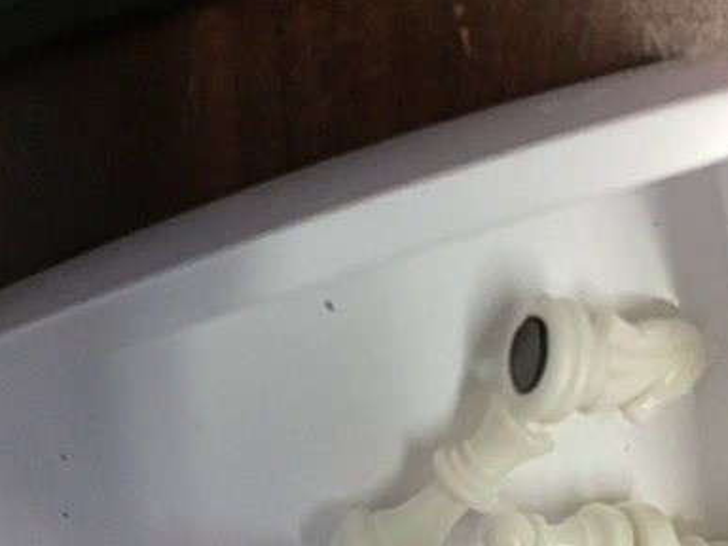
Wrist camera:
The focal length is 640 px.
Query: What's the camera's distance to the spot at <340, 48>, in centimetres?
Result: 8.5 cm
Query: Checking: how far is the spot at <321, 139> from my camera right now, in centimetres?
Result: 9.0 cm
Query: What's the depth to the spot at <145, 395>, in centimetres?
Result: 10.4 cm
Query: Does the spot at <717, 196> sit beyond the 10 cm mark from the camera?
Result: No
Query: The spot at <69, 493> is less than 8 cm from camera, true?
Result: No
